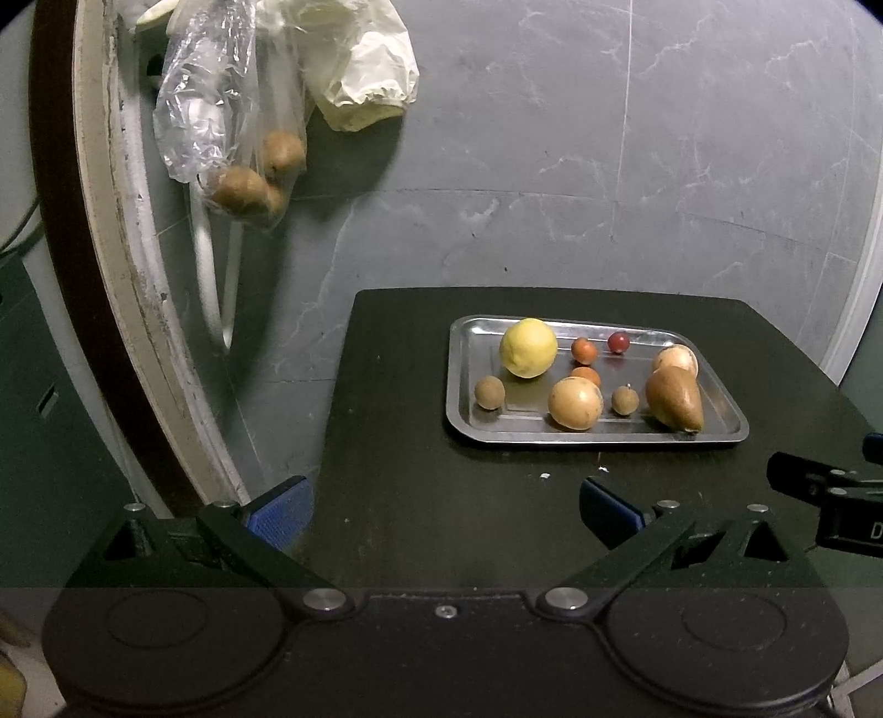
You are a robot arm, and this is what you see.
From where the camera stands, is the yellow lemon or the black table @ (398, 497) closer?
The black table.
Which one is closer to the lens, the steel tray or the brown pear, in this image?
The brown pear.
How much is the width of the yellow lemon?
0.052 metres.
